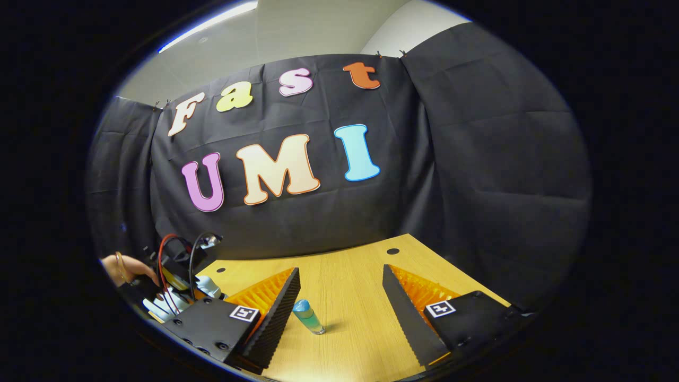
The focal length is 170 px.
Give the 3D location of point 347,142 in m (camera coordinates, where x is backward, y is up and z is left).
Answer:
(-0.780, 0.296, -0.038)

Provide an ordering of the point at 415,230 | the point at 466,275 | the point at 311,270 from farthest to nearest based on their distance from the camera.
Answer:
the point at 415,230 > the point at 311,270 > the point at 466,275

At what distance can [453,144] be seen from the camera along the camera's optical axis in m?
0.709

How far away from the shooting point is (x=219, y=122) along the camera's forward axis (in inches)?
27.33

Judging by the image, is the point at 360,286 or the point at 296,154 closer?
the point at 360,286

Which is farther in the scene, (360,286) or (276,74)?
(276,74)

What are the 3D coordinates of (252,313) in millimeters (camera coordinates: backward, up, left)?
(-62, -70, 47)

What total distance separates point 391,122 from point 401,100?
217 millimetres

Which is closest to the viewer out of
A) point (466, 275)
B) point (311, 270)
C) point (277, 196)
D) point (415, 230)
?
point (466, 275)

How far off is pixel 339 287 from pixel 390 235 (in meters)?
0.449

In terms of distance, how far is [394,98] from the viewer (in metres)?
0.805

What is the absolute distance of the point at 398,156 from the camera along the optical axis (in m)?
0.806

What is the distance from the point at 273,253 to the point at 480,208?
107.7cm

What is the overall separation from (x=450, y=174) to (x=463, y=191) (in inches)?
5.21

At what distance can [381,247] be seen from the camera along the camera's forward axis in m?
0.757

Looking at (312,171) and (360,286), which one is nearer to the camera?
(360,286)

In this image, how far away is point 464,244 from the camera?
0.727 meters

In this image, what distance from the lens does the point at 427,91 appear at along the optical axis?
73.5cm

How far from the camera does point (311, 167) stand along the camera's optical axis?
770 mm

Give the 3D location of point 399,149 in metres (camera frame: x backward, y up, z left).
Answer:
(-0.806, 0.276, -0.305)

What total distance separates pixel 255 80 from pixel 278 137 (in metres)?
0.509

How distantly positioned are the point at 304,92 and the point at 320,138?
34.9 cm

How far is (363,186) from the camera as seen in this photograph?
793 millimetres
